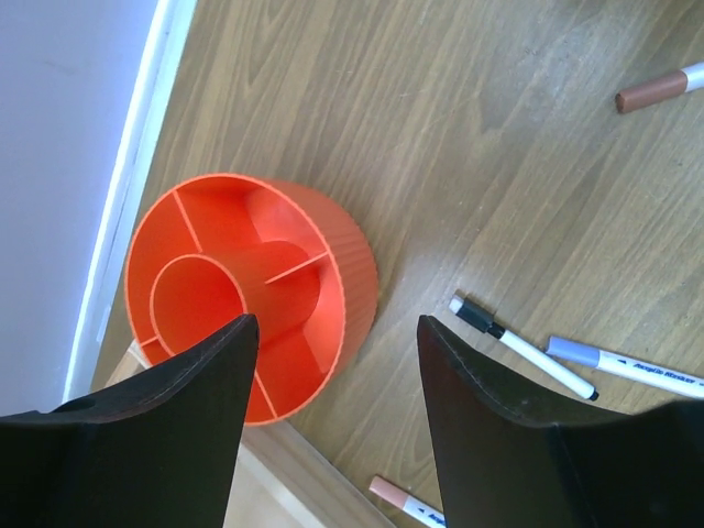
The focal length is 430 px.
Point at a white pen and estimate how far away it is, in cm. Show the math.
Position in the image: (470, 312)
Edges: (451, 299), (596, 396)
Apparent size = sqrt((596 - 451)^2 + (396 - 299)^2) = 174 px
Actual size ≈ 11.2 cm
Distance = focal length * actual size / apparent size = 430 * 11.2 / 174 = 27.7 cm
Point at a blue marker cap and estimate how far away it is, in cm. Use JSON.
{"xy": [578, 352], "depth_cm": 27.2}
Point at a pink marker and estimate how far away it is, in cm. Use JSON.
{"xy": [394, 495], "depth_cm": 34.2}
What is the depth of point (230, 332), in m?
0.123
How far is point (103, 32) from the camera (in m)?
0.312
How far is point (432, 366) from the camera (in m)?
0.116
